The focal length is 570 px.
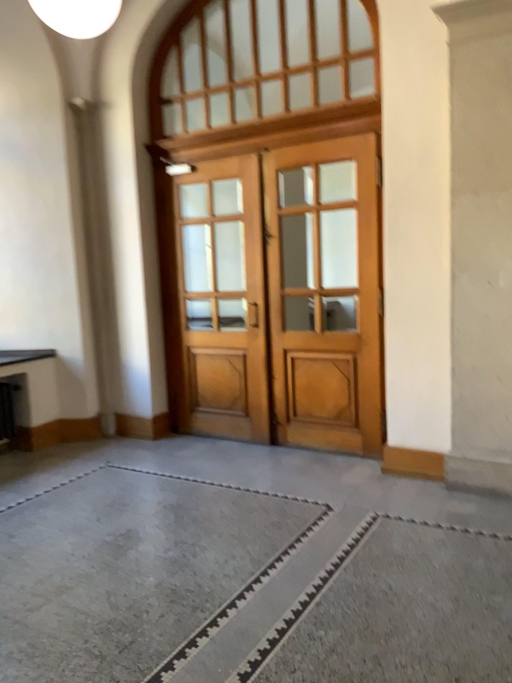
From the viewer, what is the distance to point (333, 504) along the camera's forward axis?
3.80 meters

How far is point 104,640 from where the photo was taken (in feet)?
8.28

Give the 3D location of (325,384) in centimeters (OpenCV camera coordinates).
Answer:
(61, 43, 495)

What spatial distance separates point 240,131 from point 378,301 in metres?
1.95

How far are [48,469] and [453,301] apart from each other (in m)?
3.43

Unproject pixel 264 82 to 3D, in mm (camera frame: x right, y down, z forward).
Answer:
(78, -2154, 4898)

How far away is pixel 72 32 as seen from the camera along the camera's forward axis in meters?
3.13

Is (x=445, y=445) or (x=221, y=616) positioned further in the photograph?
(x=445, y=445)

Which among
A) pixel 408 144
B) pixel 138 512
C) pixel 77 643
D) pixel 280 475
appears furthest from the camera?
pixel 280 475

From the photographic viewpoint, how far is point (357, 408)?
4.84 metres

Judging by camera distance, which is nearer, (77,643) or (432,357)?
(77,643)

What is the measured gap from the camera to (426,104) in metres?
3.96

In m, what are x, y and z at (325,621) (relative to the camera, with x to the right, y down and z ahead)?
(0.32, 1.30, 2.57)

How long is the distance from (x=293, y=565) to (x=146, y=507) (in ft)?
4.13

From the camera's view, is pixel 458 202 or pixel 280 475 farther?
pixel 280 475

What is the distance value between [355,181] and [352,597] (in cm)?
307

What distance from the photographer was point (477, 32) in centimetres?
364

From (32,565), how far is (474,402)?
2.97 meters

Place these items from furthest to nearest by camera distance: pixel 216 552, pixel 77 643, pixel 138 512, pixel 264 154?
pixel 264 154, pixel 138 512, pixel 216 552, pixel 77 643

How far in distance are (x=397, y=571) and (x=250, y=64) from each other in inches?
164

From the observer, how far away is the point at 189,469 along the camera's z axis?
15.1ft

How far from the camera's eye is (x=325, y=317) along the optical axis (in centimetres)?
492

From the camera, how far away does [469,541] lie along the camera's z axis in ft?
10.6
